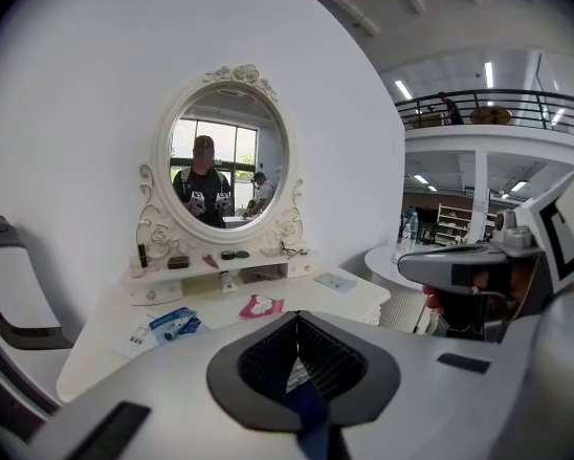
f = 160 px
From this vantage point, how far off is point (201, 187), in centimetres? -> 52.1 centimetres
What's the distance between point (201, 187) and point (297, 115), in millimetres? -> 517 millimetres
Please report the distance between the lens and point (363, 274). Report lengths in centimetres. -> 119.6 centimetres
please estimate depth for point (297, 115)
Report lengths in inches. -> 24.9 inches
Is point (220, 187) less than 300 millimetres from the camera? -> no
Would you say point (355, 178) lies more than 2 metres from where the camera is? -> no
